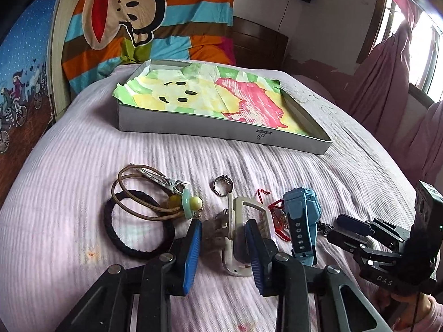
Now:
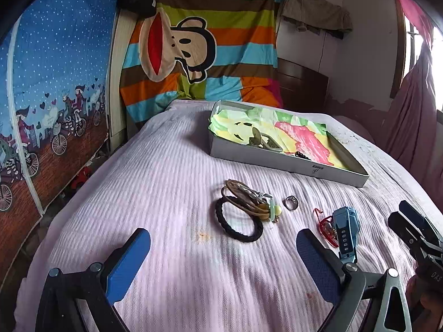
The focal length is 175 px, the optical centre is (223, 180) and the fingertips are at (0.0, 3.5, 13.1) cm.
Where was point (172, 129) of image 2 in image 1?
[85, 103]
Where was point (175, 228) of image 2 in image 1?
[61, 250]
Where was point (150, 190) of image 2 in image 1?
[35, 201]
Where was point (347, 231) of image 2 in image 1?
[303, 223]
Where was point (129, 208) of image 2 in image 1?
[18, 231]
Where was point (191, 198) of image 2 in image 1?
[78, 201]
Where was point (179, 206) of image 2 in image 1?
[63, 216]
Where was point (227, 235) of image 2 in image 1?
[120, 252]
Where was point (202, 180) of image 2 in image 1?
[96, 171]
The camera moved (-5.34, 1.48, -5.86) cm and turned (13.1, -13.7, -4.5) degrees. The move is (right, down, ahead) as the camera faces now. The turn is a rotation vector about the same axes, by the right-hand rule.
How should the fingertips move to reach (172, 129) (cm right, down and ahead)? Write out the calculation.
Same point in image 1: (85, 103)
Lens distortion: too large to triangulate
Depth ≈ 30.1 cm
Right of the camera ≈ -9.3 cm
Down from the camera ≈ -9.4 cm
From the fingertips = (right, down, depth) - fingertips = (-9.3, -9.4, 30.1) - (0.0, 3.5, 13.1) = (-9.3, -12.9, 17.0) cm
Between the fingers? no
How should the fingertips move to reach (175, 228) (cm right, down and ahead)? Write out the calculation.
Same point in image 1: (61, 250)
Lens distortion: too large to triangulate
Depth ≈ 14.2 cm
Right of the camera ≈ -4.1 cm
Down from the camera ≈ 4.1 cm
From the fingertips = (right, down, depth) - fingertips = (-4.1, 4.1, 14.2) - (0.0, 3.5, 13.1) = (-4.1, 0.6, 1.1) cm
Between the fingers? maybe
